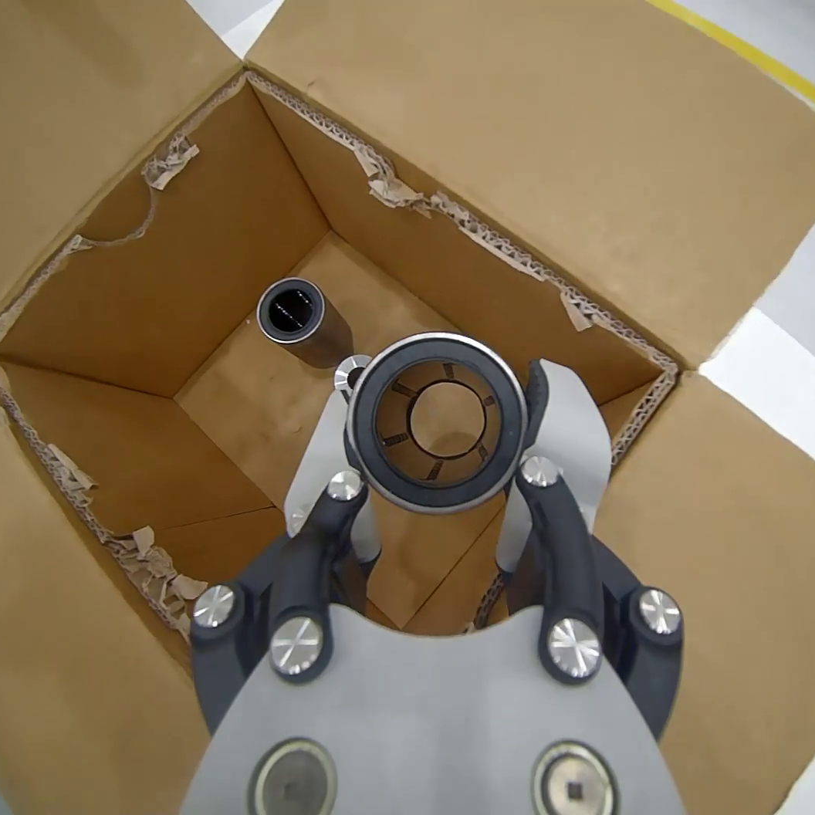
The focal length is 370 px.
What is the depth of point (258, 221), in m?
0.284
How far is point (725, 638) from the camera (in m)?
0.127
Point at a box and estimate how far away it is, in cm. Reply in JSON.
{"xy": [583, 185], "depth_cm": 15.9}
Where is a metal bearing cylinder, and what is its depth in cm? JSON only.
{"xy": [435, 428], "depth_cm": 30.7}
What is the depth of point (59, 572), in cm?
14.7
